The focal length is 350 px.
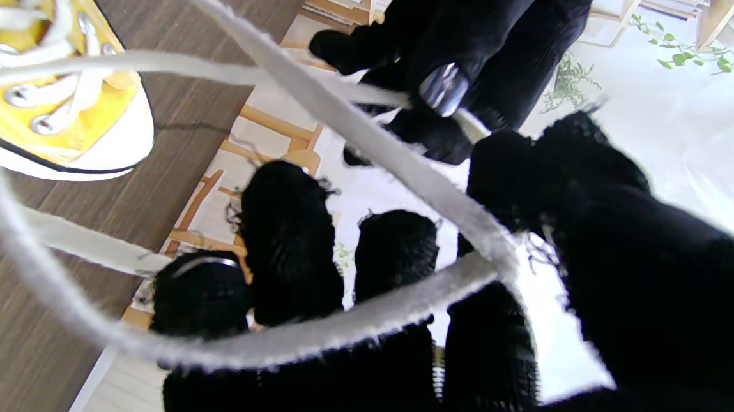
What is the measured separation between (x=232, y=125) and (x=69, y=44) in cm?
28.3

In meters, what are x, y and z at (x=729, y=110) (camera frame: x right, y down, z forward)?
(0.566, -0.150, 0.564)

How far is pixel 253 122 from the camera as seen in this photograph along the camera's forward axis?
0.41 meters

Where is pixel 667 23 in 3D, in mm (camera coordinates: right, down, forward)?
(495, -302, 596)

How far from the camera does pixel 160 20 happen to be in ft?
0.75

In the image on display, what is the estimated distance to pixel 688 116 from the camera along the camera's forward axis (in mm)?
560

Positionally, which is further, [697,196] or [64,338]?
[697,196]

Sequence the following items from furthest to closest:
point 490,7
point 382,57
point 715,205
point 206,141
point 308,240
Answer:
1. point 715,205
2. point 206,141
3. point 382,57
4. point 490,7
5. point 308,240

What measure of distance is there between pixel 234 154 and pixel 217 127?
0.04 meters

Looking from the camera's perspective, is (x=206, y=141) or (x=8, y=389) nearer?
(x=8, y=389)

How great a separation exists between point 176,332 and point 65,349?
0.28 meters

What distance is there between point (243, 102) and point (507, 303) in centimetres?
39.0

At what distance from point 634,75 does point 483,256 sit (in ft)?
2.18

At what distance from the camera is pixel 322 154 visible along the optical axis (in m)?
0.41

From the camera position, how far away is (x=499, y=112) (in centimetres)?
15.6

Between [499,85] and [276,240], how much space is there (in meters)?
0.12

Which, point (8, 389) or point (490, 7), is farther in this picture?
point (8, 389)

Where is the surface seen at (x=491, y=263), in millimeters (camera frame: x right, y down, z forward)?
(31, 15, 89)

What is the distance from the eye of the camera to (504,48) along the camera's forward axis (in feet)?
0.49

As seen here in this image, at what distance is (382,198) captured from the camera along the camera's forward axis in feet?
1.33

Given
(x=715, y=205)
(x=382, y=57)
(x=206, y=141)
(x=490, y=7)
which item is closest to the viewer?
(x=490, y=7)

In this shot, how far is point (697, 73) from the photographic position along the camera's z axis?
22.75 inches

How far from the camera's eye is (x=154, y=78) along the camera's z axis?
0.25 m
